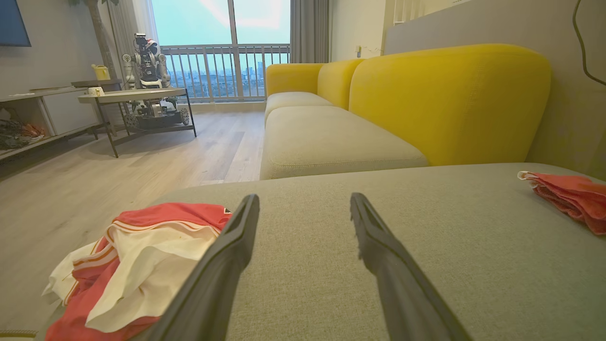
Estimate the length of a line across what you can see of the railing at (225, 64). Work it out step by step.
Real size ≈ 86.4 cm
Edges: (225, 44), (225, 100)
Size in pixels = 100 - 44 = 56 px
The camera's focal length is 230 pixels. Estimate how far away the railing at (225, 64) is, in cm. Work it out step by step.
Depth = focal length * real size / size in pixels = 230 * 86.4 / 56 = 354.9 cm
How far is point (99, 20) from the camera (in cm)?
258.7
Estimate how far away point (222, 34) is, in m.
3.583
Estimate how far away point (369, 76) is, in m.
1.352
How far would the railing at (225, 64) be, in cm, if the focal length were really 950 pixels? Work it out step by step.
Depth = focal length * real size / size in pixels = 950 * 86.4 / 56 = 1465.7 cm
